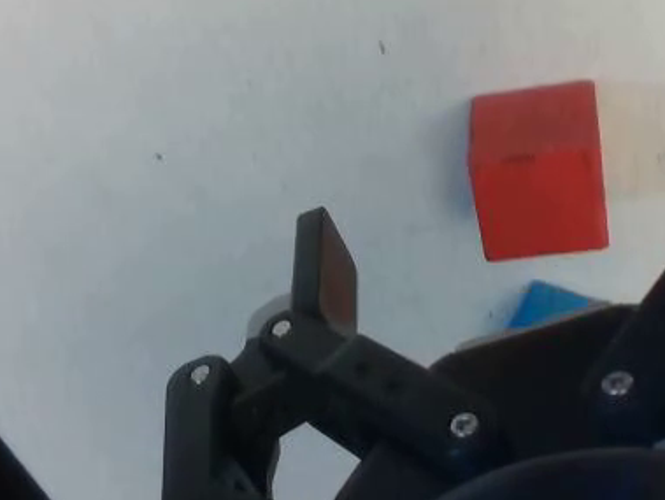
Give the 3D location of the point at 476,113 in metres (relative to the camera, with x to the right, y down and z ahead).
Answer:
(0.057, -0.054, 0.423)

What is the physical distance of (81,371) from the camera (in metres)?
0.568

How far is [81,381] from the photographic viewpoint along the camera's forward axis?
573mm

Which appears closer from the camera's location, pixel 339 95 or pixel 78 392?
pixel 339 95

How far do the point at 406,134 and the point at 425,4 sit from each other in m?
0.058

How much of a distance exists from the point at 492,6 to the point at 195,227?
0.172m

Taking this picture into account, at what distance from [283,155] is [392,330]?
0.110 meters

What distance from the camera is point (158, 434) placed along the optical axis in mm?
593

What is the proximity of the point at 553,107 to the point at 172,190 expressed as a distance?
0.175 metres

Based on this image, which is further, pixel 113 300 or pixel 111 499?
pixel 111 499

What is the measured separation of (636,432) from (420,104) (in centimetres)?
32.0

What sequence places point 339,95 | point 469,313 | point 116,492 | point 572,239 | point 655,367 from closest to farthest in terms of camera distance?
point 655,367
point 572,239
point 339,95
point 469,313
point 116,492

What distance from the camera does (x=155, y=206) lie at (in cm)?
49.1

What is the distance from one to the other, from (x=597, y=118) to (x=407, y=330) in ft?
0.534

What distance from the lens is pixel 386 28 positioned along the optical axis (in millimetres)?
421

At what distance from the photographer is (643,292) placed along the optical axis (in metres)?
0.484

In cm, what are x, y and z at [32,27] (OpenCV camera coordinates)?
(-12.1, -8.9, 44.4)

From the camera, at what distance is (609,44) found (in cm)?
41.3

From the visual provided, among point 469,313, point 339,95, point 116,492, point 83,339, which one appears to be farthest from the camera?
point 116,492

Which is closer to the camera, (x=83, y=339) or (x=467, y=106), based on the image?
(x=467, y=106)

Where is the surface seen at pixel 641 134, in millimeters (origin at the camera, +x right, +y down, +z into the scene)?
(126, -47, 435)

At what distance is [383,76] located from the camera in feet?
1.423

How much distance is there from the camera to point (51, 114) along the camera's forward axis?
469 mm
